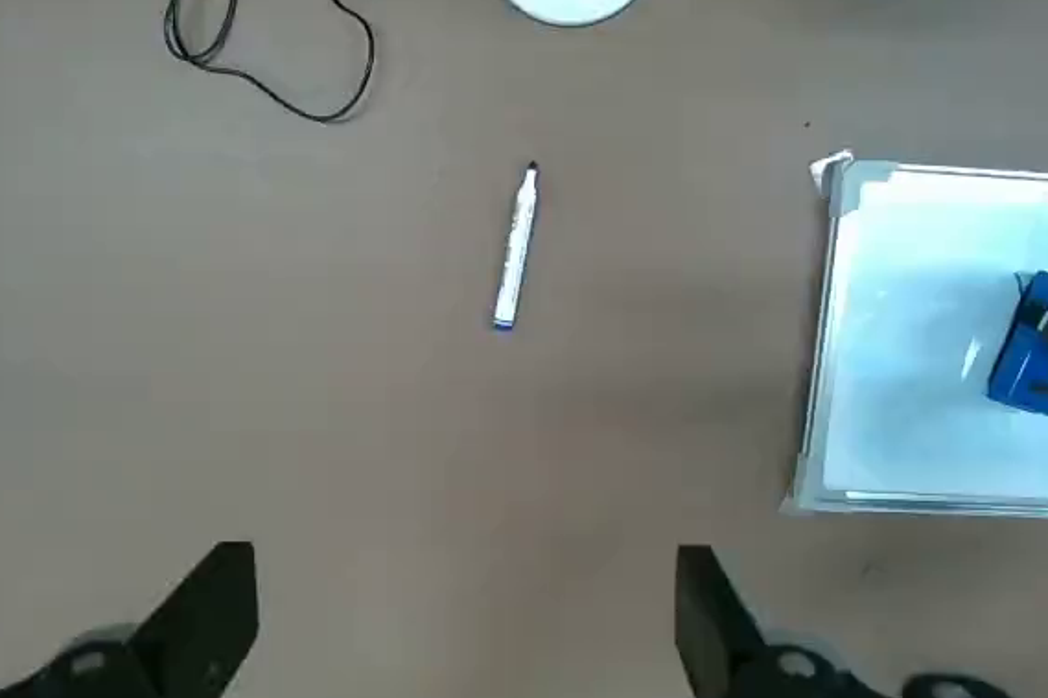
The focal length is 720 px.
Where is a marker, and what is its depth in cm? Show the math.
Location: (527, 194)
Endpoints: (502, 328), (533, 163)
Size in pixels = sqrt((533 - 502)^2 + (328 - 163)^2) = 168 px
Actual size ≈ 13.4 cm
Distance from the camera = focal length * actual size / size in pixels = 720 * 13.4 / 168 = 57.4 cm
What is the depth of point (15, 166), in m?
0.567
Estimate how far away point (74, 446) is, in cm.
60.3
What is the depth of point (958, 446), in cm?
61.1
